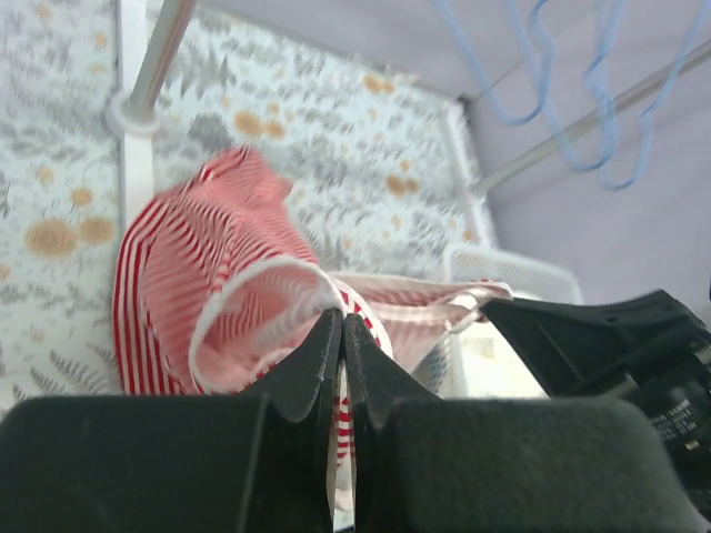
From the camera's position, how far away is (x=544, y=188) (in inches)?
32.98

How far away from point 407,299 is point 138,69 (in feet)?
1.412

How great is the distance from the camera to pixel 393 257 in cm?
68.2

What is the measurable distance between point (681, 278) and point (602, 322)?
0.507 metres

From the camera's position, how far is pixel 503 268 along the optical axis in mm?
691

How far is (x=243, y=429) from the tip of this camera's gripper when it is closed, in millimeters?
118

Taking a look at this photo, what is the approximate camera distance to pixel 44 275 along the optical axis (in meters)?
0.409

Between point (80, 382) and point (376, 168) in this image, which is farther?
point (376, 168)

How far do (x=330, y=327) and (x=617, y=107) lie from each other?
652 millimetres

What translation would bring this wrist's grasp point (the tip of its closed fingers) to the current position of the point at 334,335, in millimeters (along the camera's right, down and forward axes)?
(-2, 0, -30)

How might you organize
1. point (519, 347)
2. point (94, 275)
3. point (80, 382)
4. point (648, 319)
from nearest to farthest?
1. point (648, 319)
2. point (519, 347)
3. point (80, 382)
4. point (94, 275)

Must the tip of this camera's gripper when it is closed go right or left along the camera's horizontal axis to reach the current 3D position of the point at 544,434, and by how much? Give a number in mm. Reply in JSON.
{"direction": "right", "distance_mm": 16}

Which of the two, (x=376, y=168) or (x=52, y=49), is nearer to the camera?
(x=52, y=49)

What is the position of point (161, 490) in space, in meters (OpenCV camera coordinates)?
(-0.013, 0.015, 0.029)

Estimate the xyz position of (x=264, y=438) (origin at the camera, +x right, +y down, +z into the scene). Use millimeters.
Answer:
(-6, 13, 33)

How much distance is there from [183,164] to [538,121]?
684mm

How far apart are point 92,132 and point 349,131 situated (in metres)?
0.377

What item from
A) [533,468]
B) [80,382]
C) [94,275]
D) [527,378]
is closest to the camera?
[533,468]

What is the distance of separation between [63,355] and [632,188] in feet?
2.720

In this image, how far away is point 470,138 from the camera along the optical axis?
0.935 m

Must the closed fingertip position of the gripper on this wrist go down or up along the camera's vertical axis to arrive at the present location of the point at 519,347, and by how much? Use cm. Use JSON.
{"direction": "down", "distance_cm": 3.6}

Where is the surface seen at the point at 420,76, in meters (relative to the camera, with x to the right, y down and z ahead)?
(0.150, -0.397, 0.884)

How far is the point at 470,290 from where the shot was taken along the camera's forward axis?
0.319 meters

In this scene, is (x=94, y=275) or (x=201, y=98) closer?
(x=94, y=275)

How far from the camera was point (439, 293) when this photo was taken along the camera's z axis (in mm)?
323

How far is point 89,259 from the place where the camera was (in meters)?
0.435

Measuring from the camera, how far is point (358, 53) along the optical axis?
0.797 m
